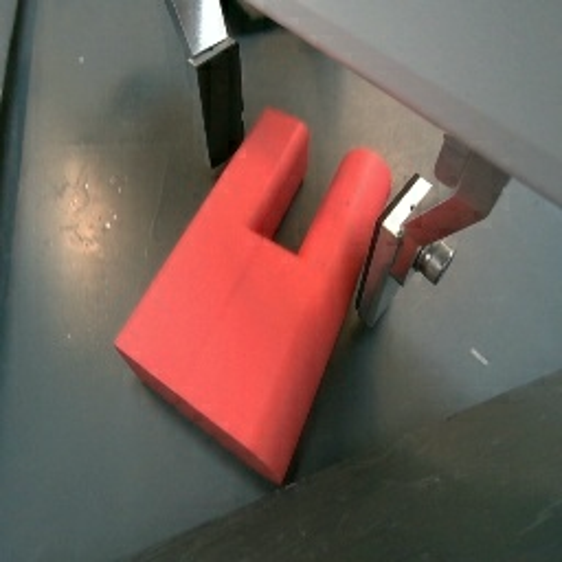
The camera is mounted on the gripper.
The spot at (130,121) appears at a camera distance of 19.1 cm.
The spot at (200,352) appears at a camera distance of 10.7 cm.
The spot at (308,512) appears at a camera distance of 9.3 cm.
